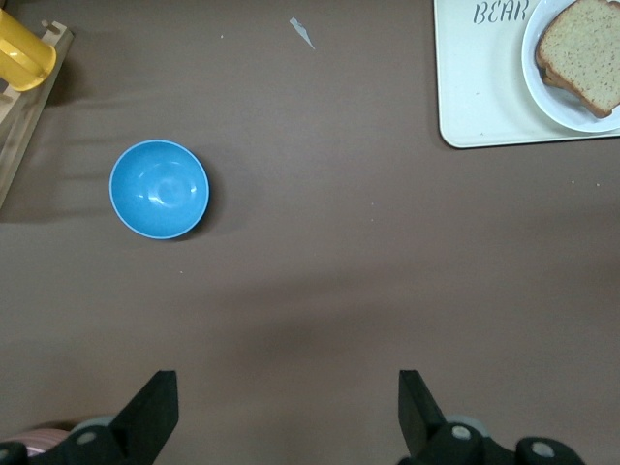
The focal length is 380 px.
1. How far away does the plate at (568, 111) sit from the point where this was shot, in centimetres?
Close to 55.8 cm.
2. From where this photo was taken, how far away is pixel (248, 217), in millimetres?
Maybe 569 mm.
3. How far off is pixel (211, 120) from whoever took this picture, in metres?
0.552 m or so.
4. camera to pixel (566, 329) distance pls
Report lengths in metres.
I'd say 0.604 m.
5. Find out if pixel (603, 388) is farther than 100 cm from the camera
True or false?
false
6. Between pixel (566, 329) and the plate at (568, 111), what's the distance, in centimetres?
That's roughly 34.3 cm.
